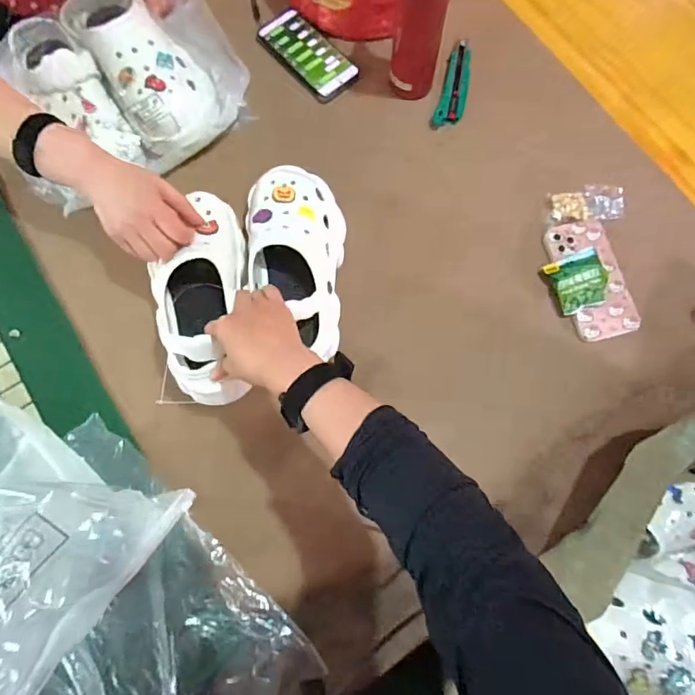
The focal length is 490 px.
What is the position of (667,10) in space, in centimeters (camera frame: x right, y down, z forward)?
(47.3, -49.7, 72.0)

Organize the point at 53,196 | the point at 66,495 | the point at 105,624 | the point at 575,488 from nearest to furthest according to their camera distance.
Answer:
the point at 66,495 < the point at 105,624 < the point at 575,488 < the point at 53,196

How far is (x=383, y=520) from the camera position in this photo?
13.77 inches

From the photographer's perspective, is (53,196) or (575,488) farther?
(53,196)

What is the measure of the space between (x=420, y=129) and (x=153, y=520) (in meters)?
0.61

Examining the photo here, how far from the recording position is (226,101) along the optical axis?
0.66 metres

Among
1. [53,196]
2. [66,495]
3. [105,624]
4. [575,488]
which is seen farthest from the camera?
[53,196]

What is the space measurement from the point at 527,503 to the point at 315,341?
324 mm

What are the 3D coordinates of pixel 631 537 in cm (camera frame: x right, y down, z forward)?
(27.2, 18.2, 46.8)

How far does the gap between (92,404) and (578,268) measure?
2.098 ft

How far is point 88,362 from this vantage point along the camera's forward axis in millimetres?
632

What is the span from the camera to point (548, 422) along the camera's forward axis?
23.79 inches

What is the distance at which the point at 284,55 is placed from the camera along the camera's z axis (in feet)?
2.32

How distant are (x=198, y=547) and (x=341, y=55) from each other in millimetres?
691

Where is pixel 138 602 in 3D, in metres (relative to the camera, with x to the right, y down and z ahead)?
(-0.235, 0.286, 0.549)

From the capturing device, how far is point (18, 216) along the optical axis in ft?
2.17

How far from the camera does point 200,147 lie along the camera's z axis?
0.66 meters

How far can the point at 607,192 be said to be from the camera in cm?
65.1

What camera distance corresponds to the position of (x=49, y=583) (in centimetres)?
43.0

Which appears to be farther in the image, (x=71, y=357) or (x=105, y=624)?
(x=71, y=357)

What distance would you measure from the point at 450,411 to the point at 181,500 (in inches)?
13.34

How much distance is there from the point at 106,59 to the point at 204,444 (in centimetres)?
50.4

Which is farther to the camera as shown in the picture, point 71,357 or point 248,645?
point 71,357
